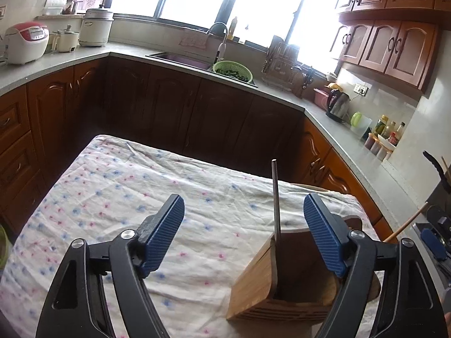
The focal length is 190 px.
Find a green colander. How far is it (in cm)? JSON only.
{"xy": [224, 65], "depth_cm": 141.3}
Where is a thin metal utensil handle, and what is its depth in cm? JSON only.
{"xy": [278, 235], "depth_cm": 17.0}
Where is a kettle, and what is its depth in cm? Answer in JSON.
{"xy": [338, 100], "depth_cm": 130.6}
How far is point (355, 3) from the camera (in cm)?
103.0
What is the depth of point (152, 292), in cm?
17.5
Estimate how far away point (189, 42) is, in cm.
149.3
